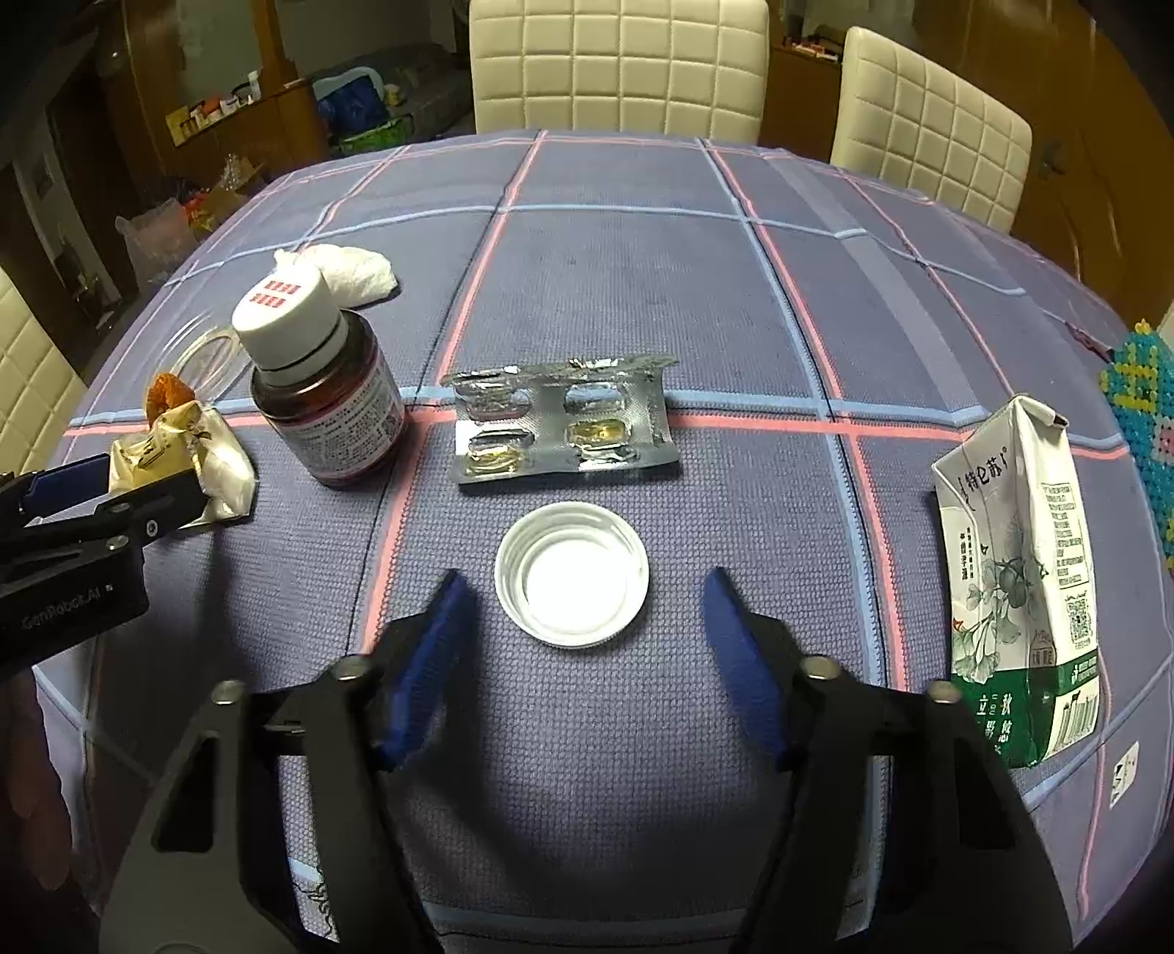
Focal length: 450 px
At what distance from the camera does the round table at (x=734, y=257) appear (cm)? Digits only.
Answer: 21.8
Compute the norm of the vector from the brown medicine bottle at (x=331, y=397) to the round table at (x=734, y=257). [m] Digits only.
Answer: 0.209
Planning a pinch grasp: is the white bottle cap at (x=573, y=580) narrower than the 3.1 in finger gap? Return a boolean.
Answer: true
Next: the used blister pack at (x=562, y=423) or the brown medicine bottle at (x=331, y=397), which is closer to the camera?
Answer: brown medicine bottle
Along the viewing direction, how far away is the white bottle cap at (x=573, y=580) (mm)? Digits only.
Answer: 121
